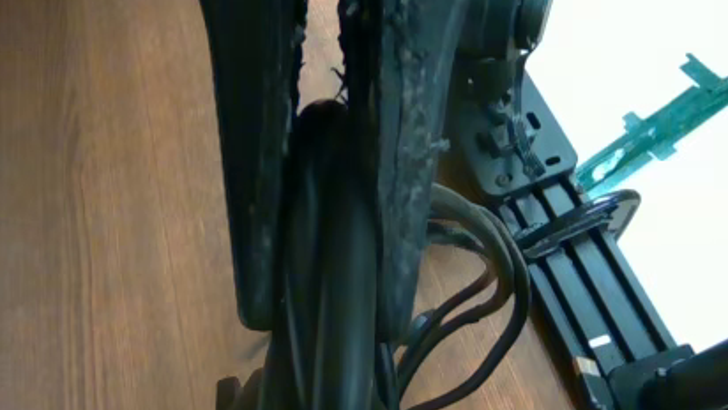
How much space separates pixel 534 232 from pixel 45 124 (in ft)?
1.550

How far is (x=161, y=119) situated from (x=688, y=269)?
1.132 m

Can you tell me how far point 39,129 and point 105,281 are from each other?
19.6cm

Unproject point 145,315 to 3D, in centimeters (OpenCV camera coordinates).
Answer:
(-17.6, 8.9, 44.9)

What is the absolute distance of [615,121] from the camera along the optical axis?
4.545 feet

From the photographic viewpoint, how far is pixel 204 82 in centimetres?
53.8

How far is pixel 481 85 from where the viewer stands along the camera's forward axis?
42.3cm

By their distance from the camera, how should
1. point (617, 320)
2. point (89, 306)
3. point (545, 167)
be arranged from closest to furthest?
1. point (617, 320)
2. point (545, 167)
3. point (89, 306)

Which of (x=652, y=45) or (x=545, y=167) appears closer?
(x=545, y=167)

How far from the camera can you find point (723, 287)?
3.964 ft

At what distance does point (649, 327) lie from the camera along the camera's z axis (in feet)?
1.212

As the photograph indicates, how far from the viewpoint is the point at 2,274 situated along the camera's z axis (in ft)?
1.603

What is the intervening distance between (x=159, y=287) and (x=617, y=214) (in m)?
0.349

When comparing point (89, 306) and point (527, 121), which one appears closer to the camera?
point (527, 121)

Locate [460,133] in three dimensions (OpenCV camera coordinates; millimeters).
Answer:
(70, -53, 432)

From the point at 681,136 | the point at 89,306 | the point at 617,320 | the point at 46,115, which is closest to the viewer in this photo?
the point at 617,320

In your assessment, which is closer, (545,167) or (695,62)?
(545,167)

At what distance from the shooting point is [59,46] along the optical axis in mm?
594

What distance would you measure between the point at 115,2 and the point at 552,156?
0.485 m

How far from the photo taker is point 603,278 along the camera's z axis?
1.265 ft

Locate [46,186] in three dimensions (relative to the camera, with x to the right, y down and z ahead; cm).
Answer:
(-30.0, -1.8, 52.0)

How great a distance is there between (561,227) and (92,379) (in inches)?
14.43

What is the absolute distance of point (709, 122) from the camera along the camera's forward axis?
1.368 metres
